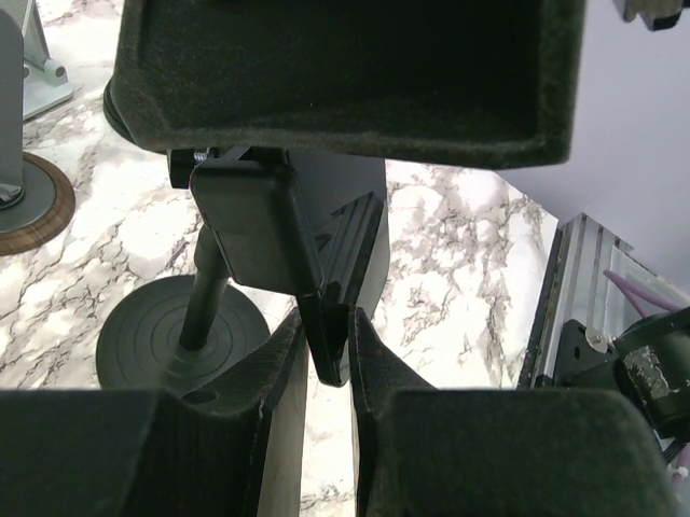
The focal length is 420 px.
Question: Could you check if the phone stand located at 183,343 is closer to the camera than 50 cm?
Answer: Yes.

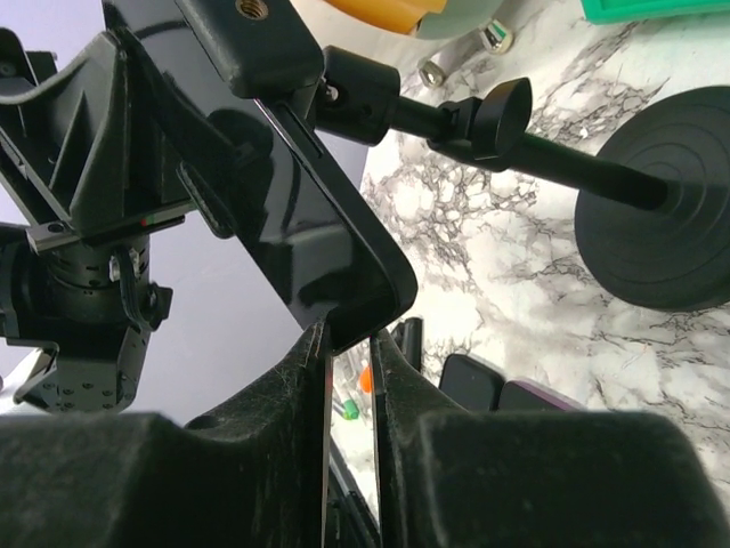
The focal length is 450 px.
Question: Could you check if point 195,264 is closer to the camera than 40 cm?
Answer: No.

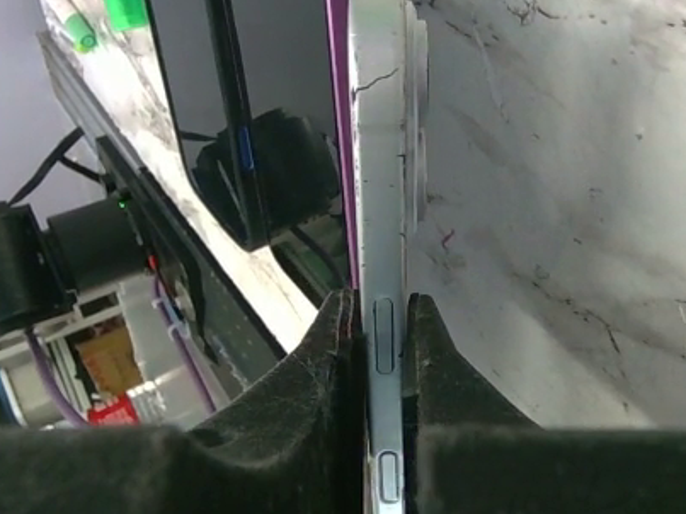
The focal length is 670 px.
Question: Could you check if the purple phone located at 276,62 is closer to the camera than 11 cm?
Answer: No.

